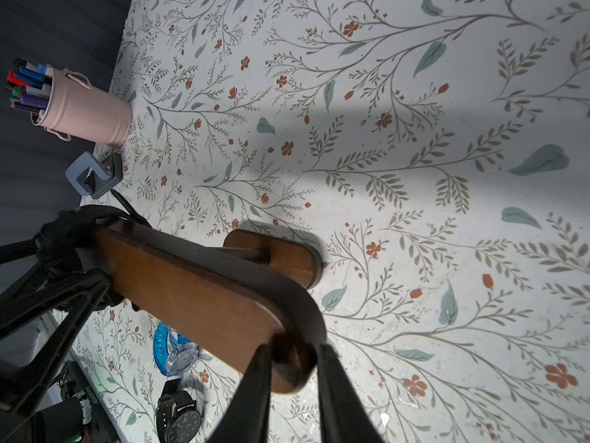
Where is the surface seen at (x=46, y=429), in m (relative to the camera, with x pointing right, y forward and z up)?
(-0.394, 0.399, -0.308)

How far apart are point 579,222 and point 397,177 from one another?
0.120 m

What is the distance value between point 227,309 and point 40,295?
108 millimetres

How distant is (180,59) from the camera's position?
0.408 meters

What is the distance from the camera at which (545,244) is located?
0.565ft

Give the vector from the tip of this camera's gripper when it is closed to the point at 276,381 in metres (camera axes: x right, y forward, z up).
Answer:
(-0.009, 0.005, -0.011)

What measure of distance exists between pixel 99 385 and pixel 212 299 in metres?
0.519

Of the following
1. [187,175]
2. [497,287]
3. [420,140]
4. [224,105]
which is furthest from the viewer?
[187,175]

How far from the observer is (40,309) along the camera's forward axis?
0.428 feet

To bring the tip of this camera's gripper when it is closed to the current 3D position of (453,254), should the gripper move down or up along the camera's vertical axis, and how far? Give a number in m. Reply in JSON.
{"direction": "up", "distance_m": 0.024}

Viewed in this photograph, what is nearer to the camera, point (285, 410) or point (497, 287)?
point (497, 287)

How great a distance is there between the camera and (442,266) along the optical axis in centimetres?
20.1

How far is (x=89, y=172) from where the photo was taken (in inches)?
19.84

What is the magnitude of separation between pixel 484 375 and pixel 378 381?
0.262ft

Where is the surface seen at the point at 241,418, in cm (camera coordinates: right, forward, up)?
(-1.3, 6.2, -4.5)

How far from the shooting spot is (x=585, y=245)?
0.162 metres

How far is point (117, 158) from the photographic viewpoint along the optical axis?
0.469m

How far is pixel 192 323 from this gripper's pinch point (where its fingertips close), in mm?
59

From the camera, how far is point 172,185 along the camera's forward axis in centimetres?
39.0

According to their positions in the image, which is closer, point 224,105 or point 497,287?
point 497,287

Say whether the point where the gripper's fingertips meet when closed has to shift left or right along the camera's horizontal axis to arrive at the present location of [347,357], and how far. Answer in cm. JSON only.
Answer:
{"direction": "right", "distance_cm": 4.8}

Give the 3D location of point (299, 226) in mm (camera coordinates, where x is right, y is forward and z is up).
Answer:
(5, 270, -4)

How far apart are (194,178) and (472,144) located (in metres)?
0.336

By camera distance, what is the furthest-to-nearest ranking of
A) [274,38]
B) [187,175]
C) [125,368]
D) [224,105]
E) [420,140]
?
1. [125,368]
2. [187,175]
3. [224,105]
4. [274,38]
5. [420,140]

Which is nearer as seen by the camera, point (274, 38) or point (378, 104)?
point (378, 104)

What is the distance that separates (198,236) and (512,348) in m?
0.345

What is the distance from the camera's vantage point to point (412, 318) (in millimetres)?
210
